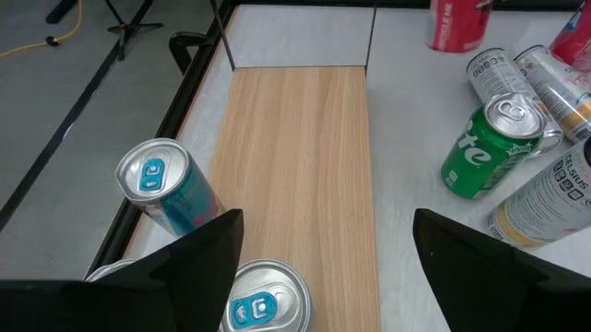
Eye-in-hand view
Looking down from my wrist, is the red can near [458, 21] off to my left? No.
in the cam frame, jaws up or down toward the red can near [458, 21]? Go up to aim at the red can near [458, 21].
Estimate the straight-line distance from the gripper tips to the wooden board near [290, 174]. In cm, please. I estimate 24.8 cm.
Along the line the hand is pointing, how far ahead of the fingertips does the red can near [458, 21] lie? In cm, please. The red can near [458, 21] is 28.7 cm ahead.
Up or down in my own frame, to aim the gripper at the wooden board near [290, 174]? In the gripper frame, pointing straight at the wooden board near [290, 174] requires the gripper to move down.
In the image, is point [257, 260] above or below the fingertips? Point [257, 260] appears below the fingertips in the image.
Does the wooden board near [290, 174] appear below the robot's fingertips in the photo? No.
